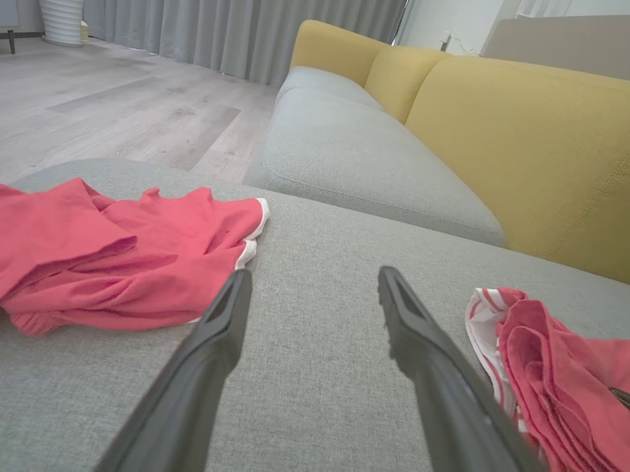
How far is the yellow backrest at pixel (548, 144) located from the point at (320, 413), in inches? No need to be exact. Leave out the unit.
30

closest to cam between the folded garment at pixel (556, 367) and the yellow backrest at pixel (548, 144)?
folded garment

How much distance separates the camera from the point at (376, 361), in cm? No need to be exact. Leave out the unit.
22

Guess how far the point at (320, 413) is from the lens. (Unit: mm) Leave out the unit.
181

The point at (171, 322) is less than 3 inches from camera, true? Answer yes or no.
No.

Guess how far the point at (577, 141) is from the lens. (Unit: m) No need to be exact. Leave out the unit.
0.62

